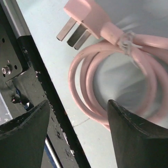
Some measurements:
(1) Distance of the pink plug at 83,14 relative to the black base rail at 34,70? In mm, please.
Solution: 123 millimeters
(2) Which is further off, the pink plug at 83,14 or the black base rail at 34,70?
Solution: the black base rail
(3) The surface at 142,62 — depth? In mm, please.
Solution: 110 millimeters
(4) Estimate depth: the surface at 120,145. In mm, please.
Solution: 102 millimeters
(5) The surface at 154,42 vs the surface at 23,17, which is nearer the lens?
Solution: the surface at 154,42
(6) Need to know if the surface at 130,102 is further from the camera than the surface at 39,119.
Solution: yes
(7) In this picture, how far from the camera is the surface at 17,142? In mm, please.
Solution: 74 millimeters
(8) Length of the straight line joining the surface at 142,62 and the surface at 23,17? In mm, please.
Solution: 158 millimeters
